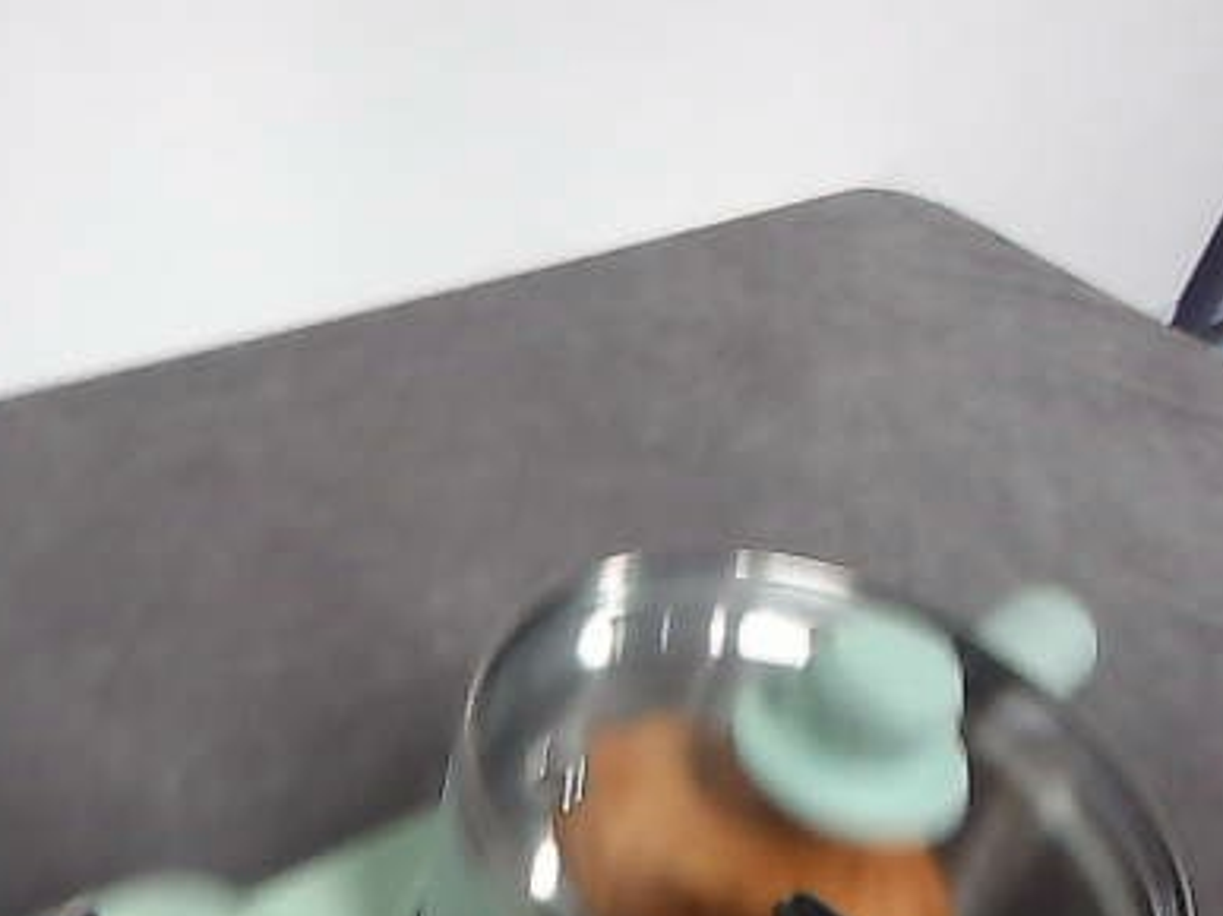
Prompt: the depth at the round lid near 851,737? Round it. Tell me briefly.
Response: The round lid near 851,737 appears at a camera distance of 28 centimeters.

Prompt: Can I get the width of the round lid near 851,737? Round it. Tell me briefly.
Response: To grasp the round lid near 851,737, the gripper must open about 4 centimeters.

